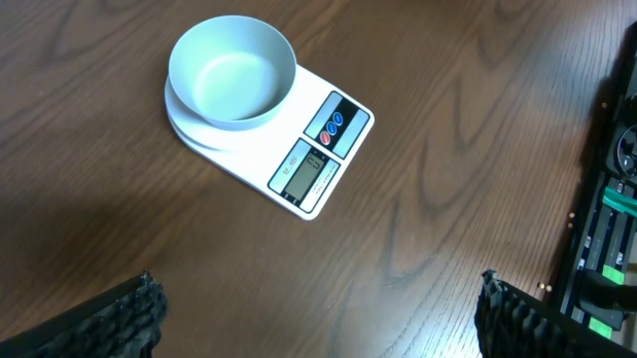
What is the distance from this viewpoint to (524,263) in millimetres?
378

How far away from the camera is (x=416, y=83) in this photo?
0.437 m

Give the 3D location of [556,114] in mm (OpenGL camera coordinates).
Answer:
(324, 88, -446)

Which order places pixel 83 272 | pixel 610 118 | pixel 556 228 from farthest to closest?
pixel 610 118 → pixel 556 228 → pixel 83 272

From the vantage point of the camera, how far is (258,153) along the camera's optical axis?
36.0cm

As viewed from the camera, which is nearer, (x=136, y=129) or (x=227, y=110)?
(x=227, y=110)

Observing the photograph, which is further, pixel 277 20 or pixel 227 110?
pixel 277 20

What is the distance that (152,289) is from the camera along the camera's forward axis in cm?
9.5

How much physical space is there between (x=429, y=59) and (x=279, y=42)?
223 mm

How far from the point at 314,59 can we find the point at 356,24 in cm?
8.5

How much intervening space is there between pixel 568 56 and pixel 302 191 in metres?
0.448

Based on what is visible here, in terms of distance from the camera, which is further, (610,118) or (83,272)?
(610,118)

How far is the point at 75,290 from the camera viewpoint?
32.2cm

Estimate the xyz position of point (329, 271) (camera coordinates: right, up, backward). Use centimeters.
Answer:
(1.2, -9.7, -35.2)

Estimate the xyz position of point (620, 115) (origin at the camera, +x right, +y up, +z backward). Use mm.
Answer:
(390, 82, -422)

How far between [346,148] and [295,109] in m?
0.072

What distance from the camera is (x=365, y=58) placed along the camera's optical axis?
44.1 cm

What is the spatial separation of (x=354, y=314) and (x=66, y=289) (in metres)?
0.282

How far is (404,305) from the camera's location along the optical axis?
1.148 ft

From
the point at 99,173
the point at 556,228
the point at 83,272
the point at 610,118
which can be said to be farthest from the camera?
the point at 610,118

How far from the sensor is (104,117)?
37.8 cm

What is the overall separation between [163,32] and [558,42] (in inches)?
21.87

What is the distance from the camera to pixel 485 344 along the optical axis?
95 mm
